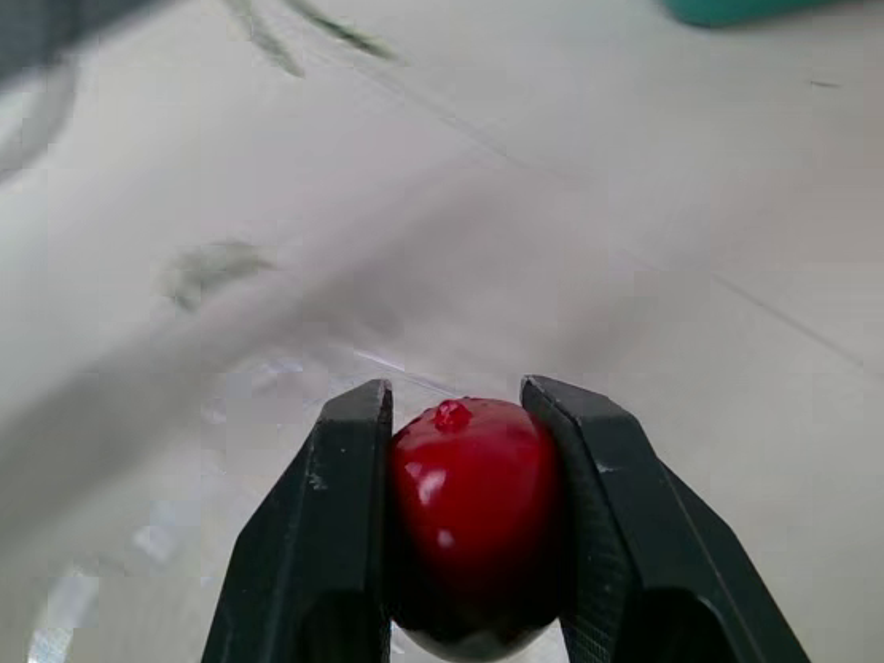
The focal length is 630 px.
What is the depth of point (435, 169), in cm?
39.3
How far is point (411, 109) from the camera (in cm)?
43.8
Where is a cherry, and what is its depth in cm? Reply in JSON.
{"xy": [473, 537], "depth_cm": 6.7}
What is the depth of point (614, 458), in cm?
6.8
